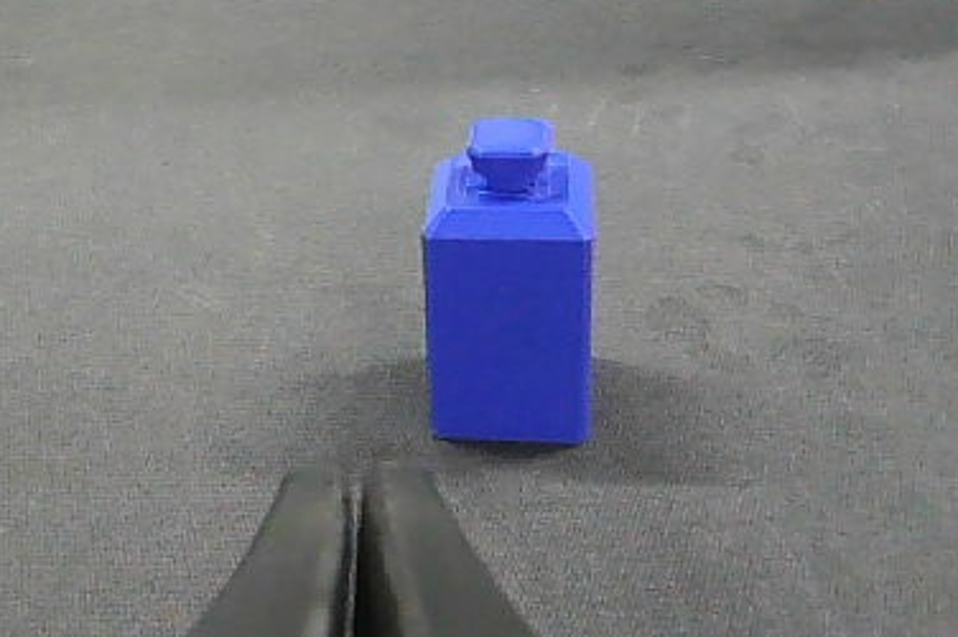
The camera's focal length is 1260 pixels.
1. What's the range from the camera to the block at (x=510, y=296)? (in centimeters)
34.0 cm, roughly.
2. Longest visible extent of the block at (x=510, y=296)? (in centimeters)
Estimated 9.3 cm.
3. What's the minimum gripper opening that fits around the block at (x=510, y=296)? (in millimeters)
Roughly 45 mm.
